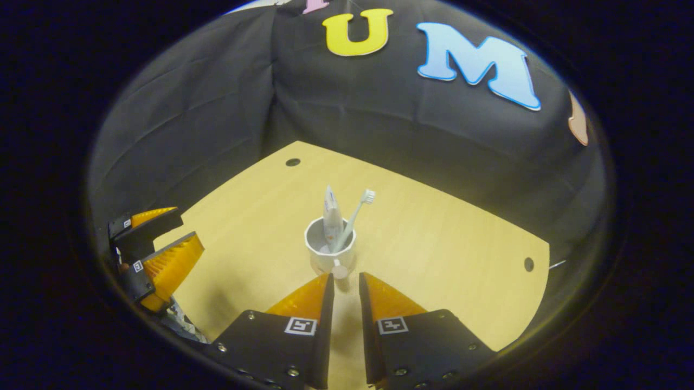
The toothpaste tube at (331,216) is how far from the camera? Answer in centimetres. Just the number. 23.6
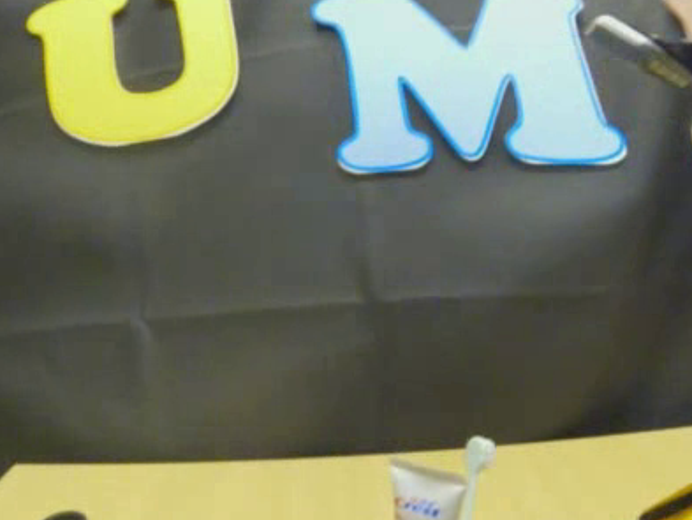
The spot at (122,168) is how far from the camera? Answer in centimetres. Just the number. 75.8
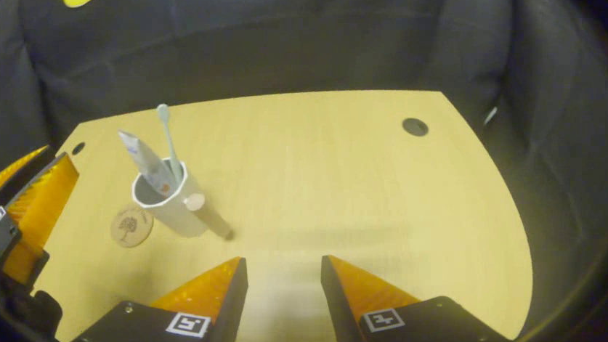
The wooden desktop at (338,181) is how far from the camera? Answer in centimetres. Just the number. 35.4
